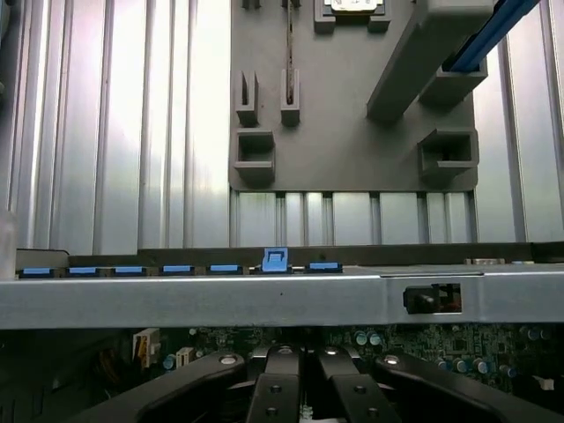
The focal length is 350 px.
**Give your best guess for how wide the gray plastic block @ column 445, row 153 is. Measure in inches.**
1.8 in

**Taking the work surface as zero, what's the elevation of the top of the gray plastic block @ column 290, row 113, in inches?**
1.1 in

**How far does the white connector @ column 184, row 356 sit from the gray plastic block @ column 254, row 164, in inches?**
6.0 in

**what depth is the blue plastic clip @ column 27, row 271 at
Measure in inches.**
5.8 in

